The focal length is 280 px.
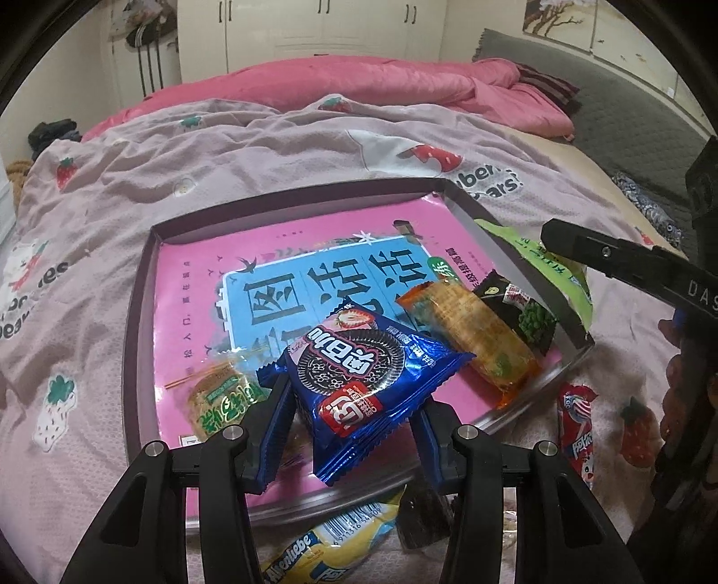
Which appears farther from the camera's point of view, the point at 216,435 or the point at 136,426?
the point at 136,426

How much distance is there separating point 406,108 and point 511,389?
20.82 inches

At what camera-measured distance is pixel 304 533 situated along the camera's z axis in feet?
0.308

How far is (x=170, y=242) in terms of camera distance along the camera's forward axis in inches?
7.91

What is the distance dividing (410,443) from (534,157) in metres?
0.561

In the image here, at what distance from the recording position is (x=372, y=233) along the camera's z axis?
9.46 inches

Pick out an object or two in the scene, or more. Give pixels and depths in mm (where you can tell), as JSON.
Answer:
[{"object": "dark brown wrapper", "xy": [424, 512], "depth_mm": 94}, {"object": "yellow plastic wafer packet", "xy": [314, 555]}, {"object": "blue pack", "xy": [368, 382], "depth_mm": 96}, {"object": "shallow grey metal tray", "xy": [135, 314], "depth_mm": 139}]

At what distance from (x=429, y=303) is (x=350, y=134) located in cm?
26.6

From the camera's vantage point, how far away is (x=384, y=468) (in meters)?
0.119

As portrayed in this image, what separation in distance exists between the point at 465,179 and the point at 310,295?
10.43 inches

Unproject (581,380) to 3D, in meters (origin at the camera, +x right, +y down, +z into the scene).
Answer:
(0.184, 0.058, 0.161)

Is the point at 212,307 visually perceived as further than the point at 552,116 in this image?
No

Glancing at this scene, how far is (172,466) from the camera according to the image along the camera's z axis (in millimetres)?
61

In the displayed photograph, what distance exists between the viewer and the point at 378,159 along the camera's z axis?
320mm

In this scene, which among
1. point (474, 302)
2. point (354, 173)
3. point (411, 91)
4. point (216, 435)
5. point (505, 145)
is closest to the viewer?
point (216, 435)

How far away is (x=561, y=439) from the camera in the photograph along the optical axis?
134 millimetres

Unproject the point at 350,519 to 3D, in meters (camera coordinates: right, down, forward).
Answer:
(-0.001, 0.090, 0.093)

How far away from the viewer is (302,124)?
391 mm
